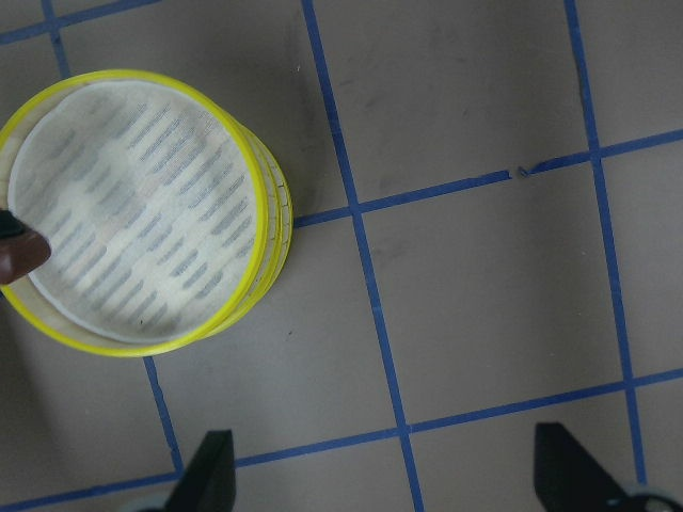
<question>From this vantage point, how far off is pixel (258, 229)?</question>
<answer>36.4 cm.</answer>
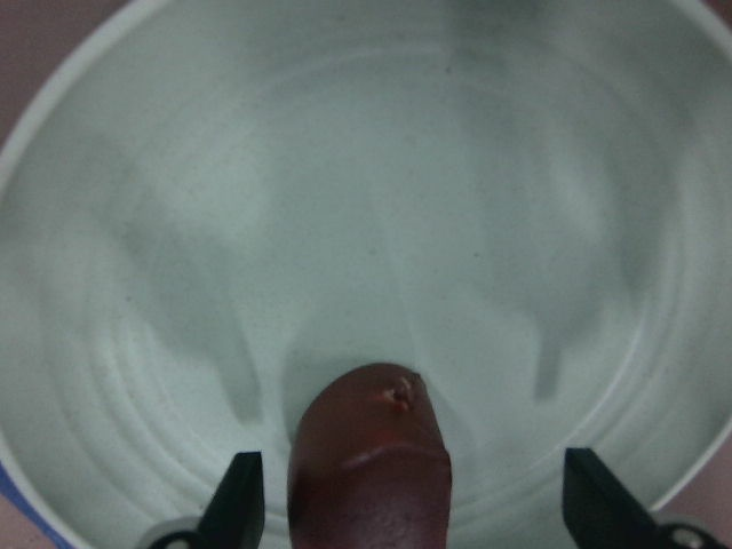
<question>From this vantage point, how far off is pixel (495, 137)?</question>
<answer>12.8 cm.</answer>
